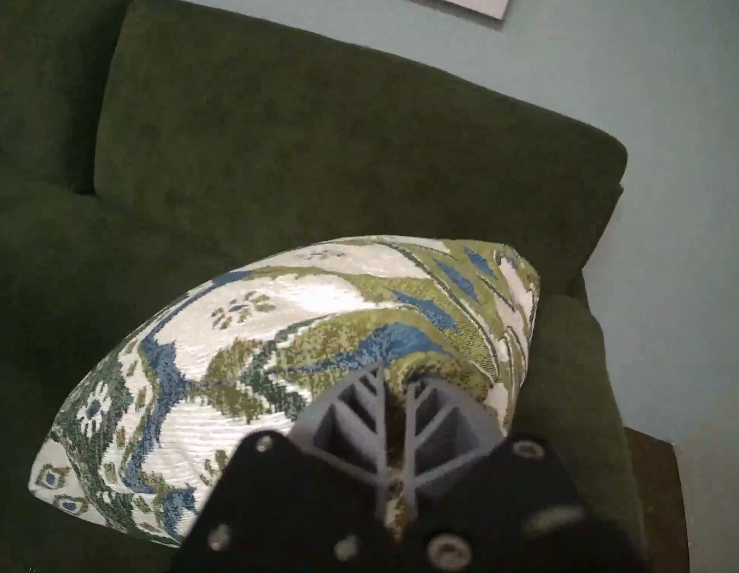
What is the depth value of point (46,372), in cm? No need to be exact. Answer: Depth: 47 cm.
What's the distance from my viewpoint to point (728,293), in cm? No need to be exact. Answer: I'd say 84 cm.
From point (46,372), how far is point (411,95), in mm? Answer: They're about 672 mm apart.
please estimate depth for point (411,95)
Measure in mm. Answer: The depth is 548 mm.
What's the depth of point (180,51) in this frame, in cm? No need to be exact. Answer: Estimated at 62 cm.
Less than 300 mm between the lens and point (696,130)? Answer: no
